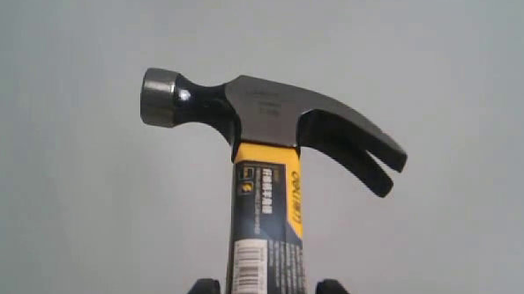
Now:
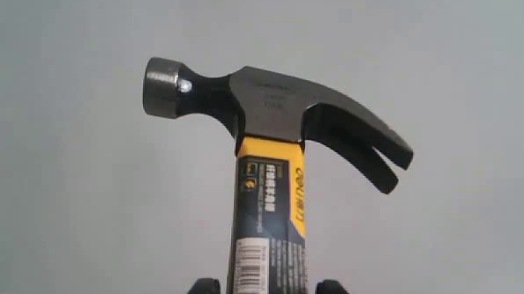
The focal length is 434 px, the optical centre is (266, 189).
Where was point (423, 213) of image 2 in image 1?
[422, 173]
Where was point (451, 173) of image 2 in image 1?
[443, 128]
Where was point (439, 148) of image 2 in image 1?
[428, 104]
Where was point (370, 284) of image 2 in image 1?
[379, 253]
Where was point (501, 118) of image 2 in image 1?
[486, 64]
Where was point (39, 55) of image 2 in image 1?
[20, 77]
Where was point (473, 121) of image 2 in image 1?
[458, 72]
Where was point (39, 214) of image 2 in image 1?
[46, 234]
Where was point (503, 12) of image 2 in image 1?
out of view
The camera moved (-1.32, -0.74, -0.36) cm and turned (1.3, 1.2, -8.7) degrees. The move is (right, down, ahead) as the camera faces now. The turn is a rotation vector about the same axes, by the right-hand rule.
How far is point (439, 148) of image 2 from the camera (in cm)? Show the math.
Match in image 1: (428, 104)
Lens distortion: small
Without the rotation = (428, 104) rotated by (-1.3, -1.2, 8.7) degrees = (427, 139)
Shift in x = 427 - 439 = -12 px
Pixels from centre = 427 - 266 = 161 px
Depth = (focal length * move right - pixels from centre * move ahead) / shift = (434 * (-1.32) - 161 * (-0.36)) / (-12) = (-572.88 - (-57.96)) / (-12) = -514.92 / (-12) = 42.9 cm
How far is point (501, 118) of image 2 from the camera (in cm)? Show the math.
Match in image 1: (486, 64)
Lens distortion: small
Without the rotation = (486, 64) rotated by (-1.3, -1.2, 8.7) degrees = (489, 109)
Shift in x = 489 - 501 = -12 px
Pixels from centre = 489 - 266 = 223 px
Depth = (focal length * move right - pixels from centre * move ahead) / shift = (434 * (-1.32) - 223 * (-0.36)) / (-12) = (-572.88 - (-80.28)) / (-12) = -492.6 / (-12) = 41.1 cm
